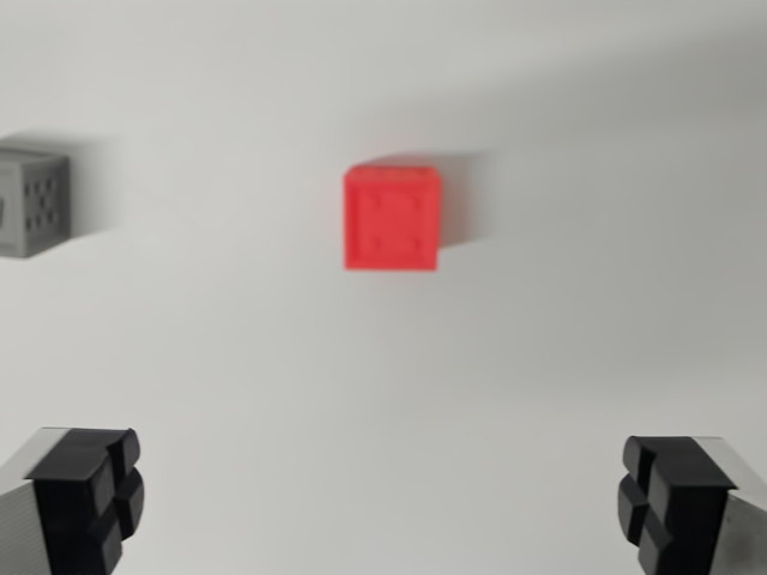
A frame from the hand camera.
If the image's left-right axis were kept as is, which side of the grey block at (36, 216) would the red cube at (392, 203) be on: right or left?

right

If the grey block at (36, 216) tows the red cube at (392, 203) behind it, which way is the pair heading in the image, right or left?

left

